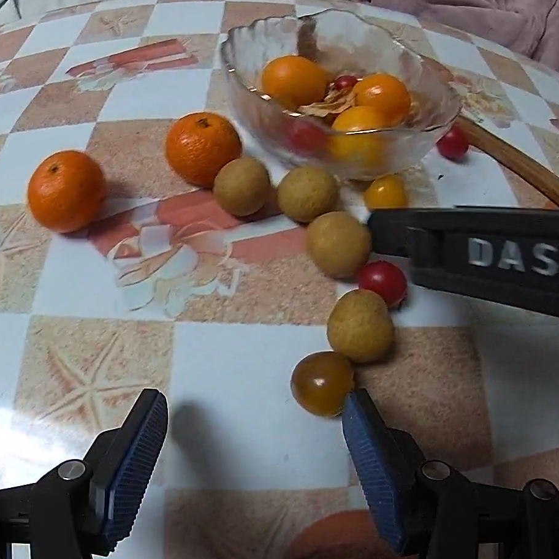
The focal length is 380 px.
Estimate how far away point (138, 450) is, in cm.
8.8
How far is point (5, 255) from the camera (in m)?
0.155
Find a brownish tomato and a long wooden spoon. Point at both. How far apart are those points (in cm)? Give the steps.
Brownish tomato: pixel (323, 384), depth ~ 12.4 cm
Long wooden spoon: pixel (527, 168), depth ~ 19.6 cm
Difference across the image ~ 20.0 cm
Depth difference = 19.6 - 12.4 = 7.2 cm
Distance = sqrt(difference across the image**2 + depth difference**2) = sqrt(20.0**2 + 7.2**2) = 21.3 cm
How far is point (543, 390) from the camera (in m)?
0.138
